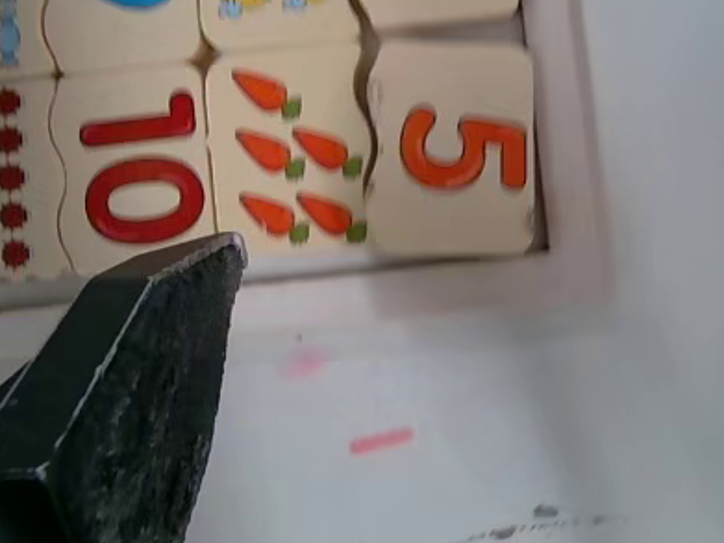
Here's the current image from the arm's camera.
Measured in 3D, the distance from pixel (432,271) to pixel (584,291) is 0.027m.
Measured in 3D, the distance from pixel (336,380) to pixel (528,341) is 0.035m.
Measured in 3D, the distance from pixel (112,36) to pixel (636,125) is 0.094m.
Pixel (584,291) is at a depth of 0.126m.
Pixel (247,39) sits 0.126m from the camera.
In this image, the depth of pixel (432,271) is roughly 0.128m.
